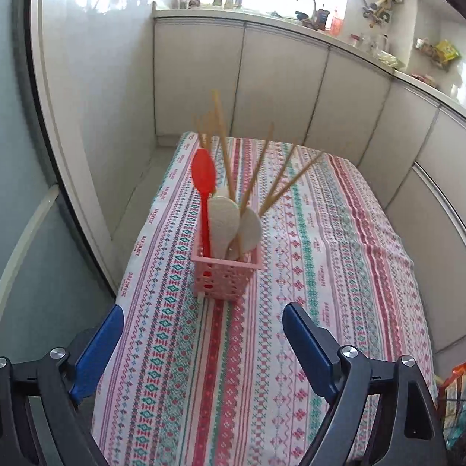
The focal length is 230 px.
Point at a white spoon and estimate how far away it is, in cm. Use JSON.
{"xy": [224, 212], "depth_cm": 25.2}
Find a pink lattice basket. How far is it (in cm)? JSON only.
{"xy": [218, 278], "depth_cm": 27.2}
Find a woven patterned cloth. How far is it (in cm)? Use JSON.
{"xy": [207, 382], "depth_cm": 24.7}
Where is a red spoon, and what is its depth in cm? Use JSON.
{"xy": [203, 167], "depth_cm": 21.5}
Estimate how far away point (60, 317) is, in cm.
30.6
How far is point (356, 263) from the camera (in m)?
0.38
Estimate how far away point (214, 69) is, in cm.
83.4
